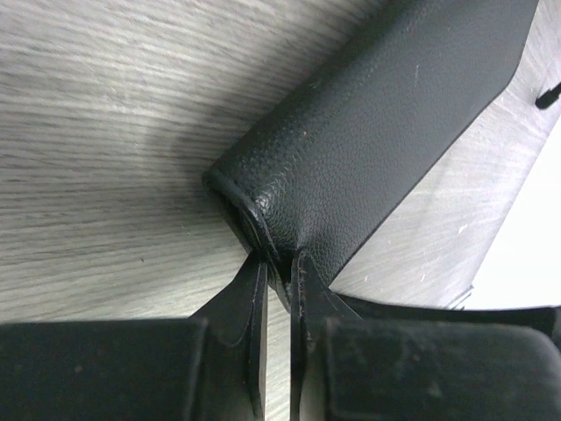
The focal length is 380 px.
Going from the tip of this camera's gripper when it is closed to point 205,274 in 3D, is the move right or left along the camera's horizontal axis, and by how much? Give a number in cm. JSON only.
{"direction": "left", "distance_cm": 2.7}

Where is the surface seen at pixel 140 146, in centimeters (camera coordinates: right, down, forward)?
(-4.0, -1.8, 10.8)

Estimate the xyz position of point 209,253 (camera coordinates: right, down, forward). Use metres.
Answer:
(-0.028, 0.017, 0.148)

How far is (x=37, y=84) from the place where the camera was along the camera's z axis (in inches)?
3.28

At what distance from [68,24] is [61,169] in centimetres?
3.4

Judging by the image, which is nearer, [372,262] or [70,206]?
[70,206]

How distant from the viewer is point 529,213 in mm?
679

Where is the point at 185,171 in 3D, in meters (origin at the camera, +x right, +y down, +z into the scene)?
(-0.031, -0.013, 0.122)

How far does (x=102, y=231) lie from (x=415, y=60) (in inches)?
5.71

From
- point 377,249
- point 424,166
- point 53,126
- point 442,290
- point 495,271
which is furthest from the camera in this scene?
point 495,271

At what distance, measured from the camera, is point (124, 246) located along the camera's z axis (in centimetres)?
11.8

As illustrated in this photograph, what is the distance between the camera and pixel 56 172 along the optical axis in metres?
0.094

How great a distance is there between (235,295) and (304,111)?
7.0 cm

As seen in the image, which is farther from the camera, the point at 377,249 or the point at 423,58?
the point at 377,249

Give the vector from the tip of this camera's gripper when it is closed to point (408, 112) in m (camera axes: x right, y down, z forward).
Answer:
(0.062, -0.064, 0.026)

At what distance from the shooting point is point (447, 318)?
0.184 meters

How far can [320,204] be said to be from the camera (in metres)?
0.146

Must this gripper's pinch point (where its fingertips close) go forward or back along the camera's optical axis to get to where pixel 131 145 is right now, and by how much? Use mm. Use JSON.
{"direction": "back", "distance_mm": 44}

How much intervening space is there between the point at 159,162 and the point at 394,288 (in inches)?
11.56

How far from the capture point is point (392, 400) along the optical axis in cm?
3.0

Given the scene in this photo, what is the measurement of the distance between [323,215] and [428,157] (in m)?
0.093

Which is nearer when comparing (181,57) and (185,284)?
(181,57)

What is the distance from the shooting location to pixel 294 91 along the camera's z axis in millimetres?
140

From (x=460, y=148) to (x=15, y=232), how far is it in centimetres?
31.5

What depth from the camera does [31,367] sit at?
0.104 feet

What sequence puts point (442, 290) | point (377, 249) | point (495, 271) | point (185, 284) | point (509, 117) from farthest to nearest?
point (495, 271)
point (442, 290)
point (509, 117)
point (377, 249)
point (185, 284)

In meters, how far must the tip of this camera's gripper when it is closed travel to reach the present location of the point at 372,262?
0.151
